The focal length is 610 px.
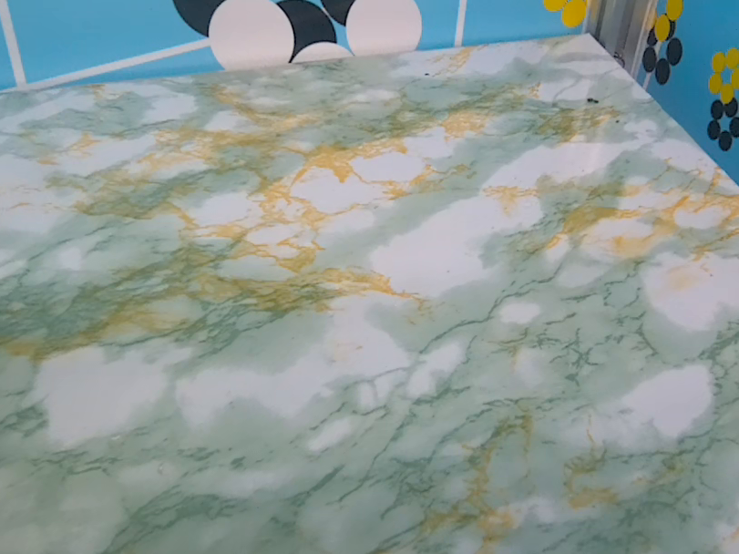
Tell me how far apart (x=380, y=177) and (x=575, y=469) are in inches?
6.90

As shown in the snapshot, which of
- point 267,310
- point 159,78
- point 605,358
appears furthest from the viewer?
point 159,78

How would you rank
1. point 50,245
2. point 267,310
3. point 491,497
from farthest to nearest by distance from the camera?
point 50,245
point 267,310
point 491,497

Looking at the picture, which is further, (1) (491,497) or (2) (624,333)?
(2) (624,333)

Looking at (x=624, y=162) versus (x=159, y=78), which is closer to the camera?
(x=624, y=162)

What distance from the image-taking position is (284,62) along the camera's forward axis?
0.458 m

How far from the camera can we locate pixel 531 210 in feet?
1.006

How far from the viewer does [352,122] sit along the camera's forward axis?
0.365 m

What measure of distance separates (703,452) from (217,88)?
1.068 feet

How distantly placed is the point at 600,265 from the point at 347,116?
0.567 ft

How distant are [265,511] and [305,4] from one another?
345 millimetres

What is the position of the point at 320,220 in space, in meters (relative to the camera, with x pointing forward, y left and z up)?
(0.302, 0.022, 0.026)

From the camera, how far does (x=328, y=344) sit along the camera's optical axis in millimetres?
248

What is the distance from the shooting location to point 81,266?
280mm

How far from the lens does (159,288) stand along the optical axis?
0.271 metres

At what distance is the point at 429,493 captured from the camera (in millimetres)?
203

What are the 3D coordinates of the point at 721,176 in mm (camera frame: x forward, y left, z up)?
(326, -198, 53)

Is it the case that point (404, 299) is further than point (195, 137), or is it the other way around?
point (195, 137)

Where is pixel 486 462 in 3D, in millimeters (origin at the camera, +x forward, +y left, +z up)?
(211, -42, -60)

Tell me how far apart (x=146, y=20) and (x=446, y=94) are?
0.205 metres

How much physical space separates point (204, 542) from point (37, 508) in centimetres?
5.5

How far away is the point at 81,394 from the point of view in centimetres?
23.4

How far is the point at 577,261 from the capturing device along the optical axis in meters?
0.281
